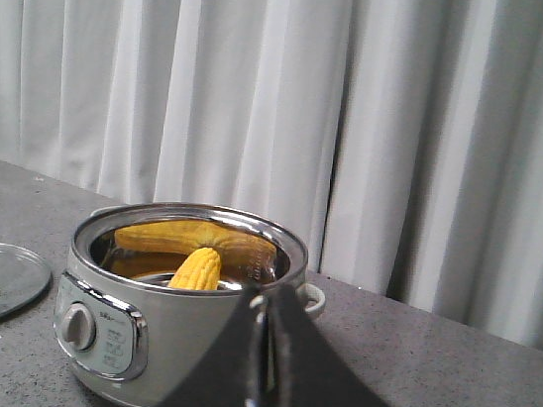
**Question:** Please give distance of the pot at (179,328) from the yellow corn at (196,268). A rough figure will do.
**Answer:** About 119 millimetres.

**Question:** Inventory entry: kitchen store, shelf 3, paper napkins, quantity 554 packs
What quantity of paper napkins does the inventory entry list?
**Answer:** 554 packs

**Question:** Going by depth from the camera, is the surface at (63,262) the nearer one relative to the pot at (179,328)?
**Answer:** No.

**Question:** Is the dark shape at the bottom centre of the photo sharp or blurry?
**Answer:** It is blurry.

**Question:** From where this photo was taken, how far away is the yellow corn at (196,268)? A rough figure will do.
**Answer:** About 504 millimetres.

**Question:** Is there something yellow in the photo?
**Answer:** Yes, there is something yellow.

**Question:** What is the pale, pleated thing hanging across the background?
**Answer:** A curtain

